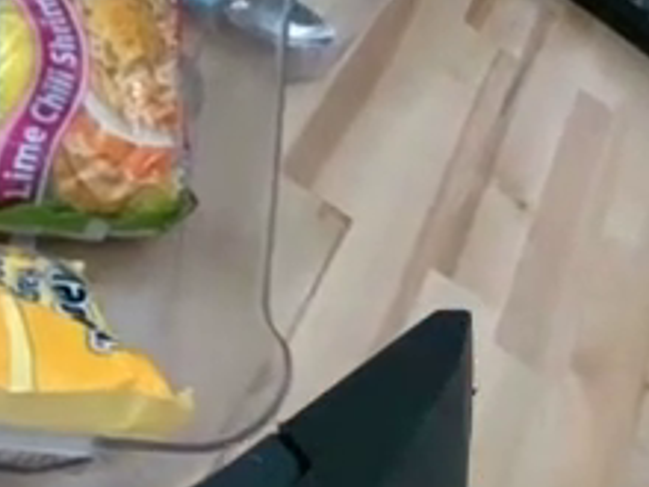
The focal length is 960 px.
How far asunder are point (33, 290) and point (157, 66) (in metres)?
0.124

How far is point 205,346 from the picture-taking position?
15.96 inches

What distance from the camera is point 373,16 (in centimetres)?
54.9

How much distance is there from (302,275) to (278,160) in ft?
0.203

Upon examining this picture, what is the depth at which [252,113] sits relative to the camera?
477 mm

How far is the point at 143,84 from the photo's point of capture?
40.4 cm

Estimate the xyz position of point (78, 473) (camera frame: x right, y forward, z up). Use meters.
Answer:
(-0.081, 0.361, -0.079)

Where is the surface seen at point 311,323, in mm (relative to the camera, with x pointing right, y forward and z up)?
(-4, 430, -34)

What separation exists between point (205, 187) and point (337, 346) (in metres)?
0.092

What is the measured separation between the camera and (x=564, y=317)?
0.493 m

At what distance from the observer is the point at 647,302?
525 mm

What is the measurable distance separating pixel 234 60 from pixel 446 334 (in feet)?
1.326

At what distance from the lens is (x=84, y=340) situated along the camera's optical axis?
288mm

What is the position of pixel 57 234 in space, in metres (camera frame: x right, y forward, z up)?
(-0.096, 0.386, 0.004)

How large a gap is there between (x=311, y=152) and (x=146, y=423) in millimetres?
228

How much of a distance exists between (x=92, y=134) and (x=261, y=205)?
9.1cm

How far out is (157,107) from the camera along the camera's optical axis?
40.1 centimetres

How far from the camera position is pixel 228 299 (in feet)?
1.380
